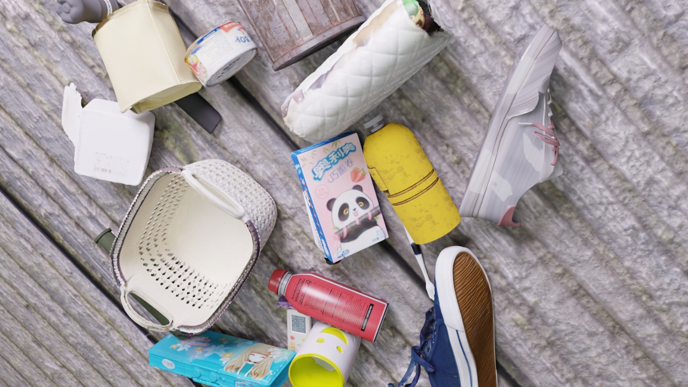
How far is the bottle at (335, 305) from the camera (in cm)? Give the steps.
Endpoints: (269, 278), (382, 322)
Actual size ≈ 17.8 cm
Apparent size = √((382 - 269)² + (322 - 278)²) = 121 px
Focal length ≈ 490 px
Distance from the camera = focal length · actual size / apparent size = 490 · 17.8 / 121 = 72.1 cm
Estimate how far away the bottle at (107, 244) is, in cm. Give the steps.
Endpoints: (98, 235), (186, 338)
Actual size ≈ 22.2 cm
Apparent size = √((186 - 98)² + (338 - 235)²) = 135 px
Distance from the camera = focal length · actual size / apparent size = 490 · 22.2 / 135 = 80.6 cm
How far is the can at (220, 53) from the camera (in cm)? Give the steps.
Endpoints: (193, 72), (248, 33)
Actual size ≈ 8.5 cm
Apparent size = √((248 - 193)² + (72 - 33)²) = 67 px
Distance from the camera = focal length · actual size / apparent size = 490 · 8.5 / 67 = 62.2 cm
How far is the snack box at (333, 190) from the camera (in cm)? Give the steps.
Endpoints: (322, 141), (355, 252)
Actual size ≈ 15.4 cm
Apparent size = √((355 - 322)² + (252 - 141)²) = 116 px
Distance from the camera = focal length · actual size / apparent size = 490 · 15.4 / 116 = 65.1 cm
